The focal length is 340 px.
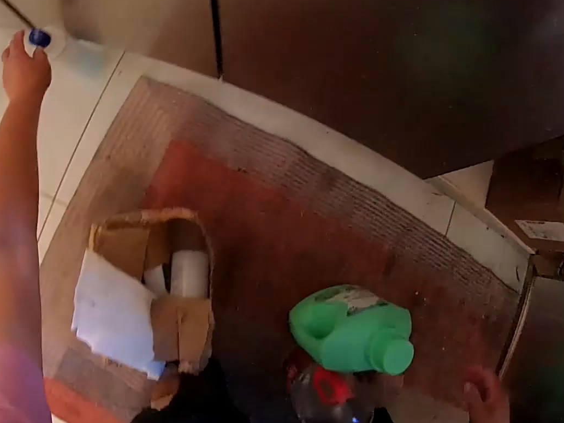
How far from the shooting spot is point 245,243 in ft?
2.017

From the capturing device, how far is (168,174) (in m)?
0.603

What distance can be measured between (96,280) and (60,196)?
0.274 m

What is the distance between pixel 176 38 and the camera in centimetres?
61.2

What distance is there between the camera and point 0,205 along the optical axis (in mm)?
232

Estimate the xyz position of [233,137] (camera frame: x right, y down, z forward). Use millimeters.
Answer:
(-87, -141, 625)

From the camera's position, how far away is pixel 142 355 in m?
0.435

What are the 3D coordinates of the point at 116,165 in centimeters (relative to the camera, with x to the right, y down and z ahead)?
(-31.5, -9.2, 58.7)

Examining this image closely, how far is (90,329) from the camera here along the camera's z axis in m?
0.381

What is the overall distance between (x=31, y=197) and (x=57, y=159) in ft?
1.138

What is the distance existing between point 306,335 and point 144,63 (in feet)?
1.987

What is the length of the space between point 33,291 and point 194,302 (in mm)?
289

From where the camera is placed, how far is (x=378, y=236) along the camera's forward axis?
0.677 m

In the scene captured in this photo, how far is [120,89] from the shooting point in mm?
603

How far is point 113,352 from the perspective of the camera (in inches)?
15.82

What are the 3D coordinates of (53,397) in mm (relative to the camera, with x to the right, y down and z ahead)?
(-472, 428, 533)
